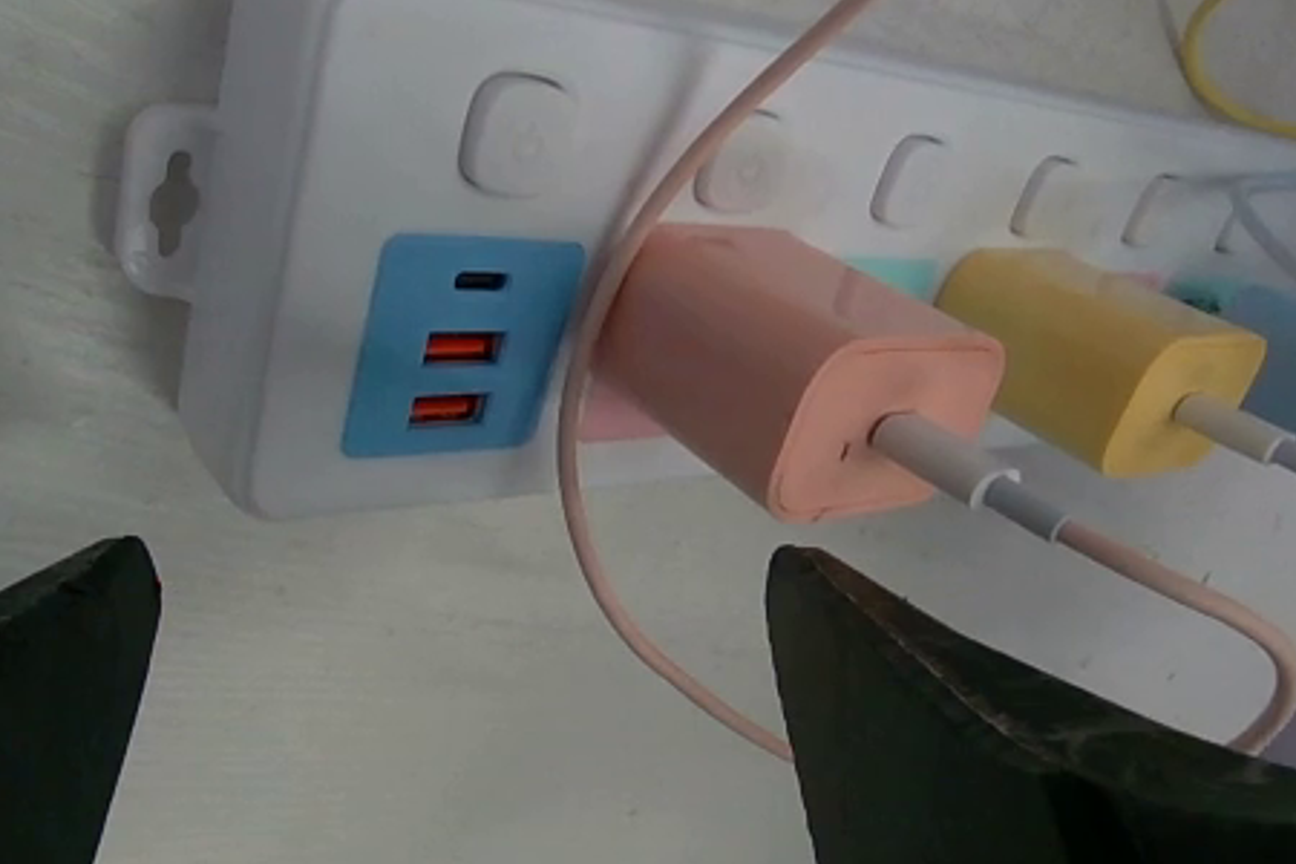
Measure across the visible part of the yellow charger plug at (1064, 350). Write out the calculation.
True size ≈ 4.5 cm
Edges: (939, 293), (1177, 403)
Size in the image = √((1177 − 939)² + (403 − 293)²) = 262 px
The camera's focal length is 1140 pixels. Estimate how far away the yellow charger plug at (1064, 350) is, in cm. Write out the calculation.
Distance = focal length × true size ÷ size in the image = 1140 × 4.5 ÷ 262 = 19.6 cm
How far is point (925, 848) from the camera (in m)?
0.096
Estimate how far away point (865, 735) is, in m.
0.111
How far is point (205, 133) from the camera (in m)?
0.158
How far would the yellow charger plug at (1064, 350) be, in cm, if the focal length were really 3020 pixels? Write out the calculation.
Distance = focal length × true size ÷ size in the image = 3020 × 4.5 ÷ 262 = 51.9 cm
